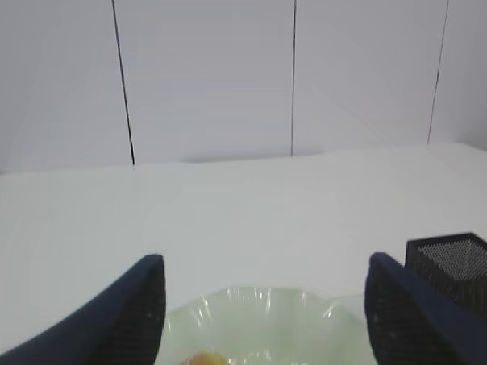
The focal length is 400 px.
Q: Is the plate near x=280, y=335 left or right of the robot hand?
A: Right
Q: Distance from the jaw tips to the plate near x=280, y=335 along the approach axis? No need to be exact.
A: 20 cm
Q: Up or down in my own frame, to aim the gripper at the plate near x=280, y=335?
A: Down
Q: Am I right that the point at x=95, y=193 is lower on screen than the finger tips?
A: No
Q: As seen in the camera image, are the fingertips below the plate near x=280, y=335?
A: No
